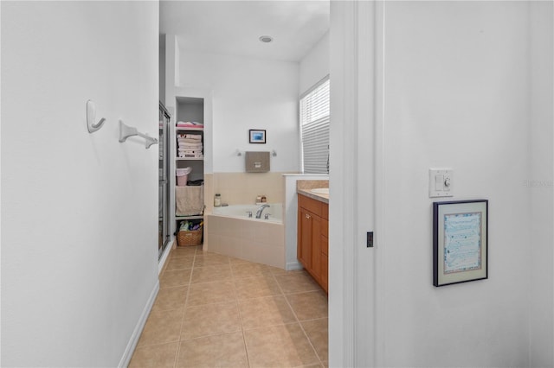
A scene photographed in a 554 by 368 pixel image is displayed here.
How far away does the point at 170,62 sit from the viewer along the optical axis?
3564 millimetres

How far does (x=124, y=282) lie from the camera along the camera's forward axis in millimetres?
1447

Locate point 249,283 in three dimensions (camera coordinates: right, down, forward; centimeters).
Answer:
(-25, 91, 254)

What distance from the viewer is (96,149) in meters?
1.09

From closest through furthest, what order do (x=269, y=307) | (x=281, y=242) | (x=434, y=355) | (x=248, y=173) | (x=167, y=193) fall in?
(x=434, y=355)
(x=269, y=307)
(x=281, y=242)
(x=167, y=193)
(x=248, y=173)

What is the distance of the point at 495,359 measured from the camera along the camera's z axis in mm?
1135

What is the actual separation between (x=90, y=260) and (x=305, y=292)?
5.74 ft

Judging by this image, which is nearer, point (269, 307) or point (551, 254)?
point (551, 254)

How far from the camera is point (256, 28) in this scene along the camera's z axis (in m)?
3.39

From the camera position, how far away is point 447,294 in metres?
1.08

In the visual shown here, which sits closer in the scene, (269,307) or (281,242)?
(269,307)

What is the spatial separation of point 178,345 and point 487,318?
1.61 metres

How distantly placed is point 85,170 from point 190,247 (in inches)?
112

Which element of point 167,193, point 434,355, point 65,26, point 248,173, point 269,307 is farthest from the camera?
point 248,173

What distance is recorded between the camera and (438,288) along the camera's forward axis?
41.9 inches

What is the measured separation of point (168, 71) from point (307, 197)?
2.51 m

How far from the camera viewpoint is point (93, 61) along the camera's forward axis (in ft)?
3.46

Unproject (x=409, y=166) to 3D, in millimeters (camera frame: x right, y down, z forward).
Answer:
(482, -64, 1008)

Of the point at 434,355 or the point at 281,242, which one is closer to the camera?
the point at 434,355

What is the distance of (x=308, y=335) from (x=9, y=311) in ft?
5.11

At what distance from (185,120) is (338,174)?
11.6 feet

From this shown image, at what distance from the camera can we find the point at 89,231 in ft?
3.37

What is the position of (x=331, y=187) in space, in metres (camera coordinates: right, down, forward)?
(0.21, 0.01, 1.08)
